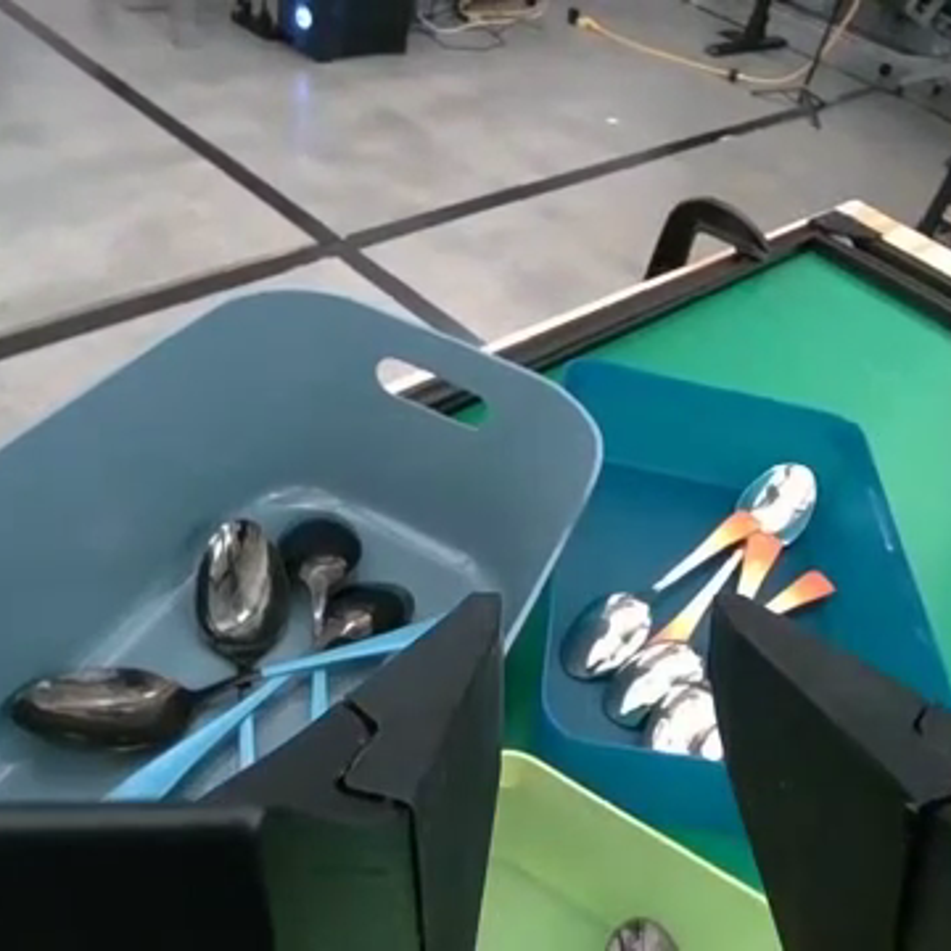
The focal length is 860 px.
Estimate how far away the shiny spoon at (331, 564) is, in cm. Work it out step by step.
Actual span ≈ 3.2 cm
Edge pixels: (297, 580), (360, 552)
Apparent span = √((360 − 297)² + (580 − 552)²) = 69 px
Distance = focal length × actual span / apparent span = 860 × 3.2 / 69 = 39.9 cm
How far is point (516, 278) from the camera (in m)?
2.201
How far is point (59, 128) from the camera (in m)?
2.260
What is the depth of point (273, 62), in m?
2.869
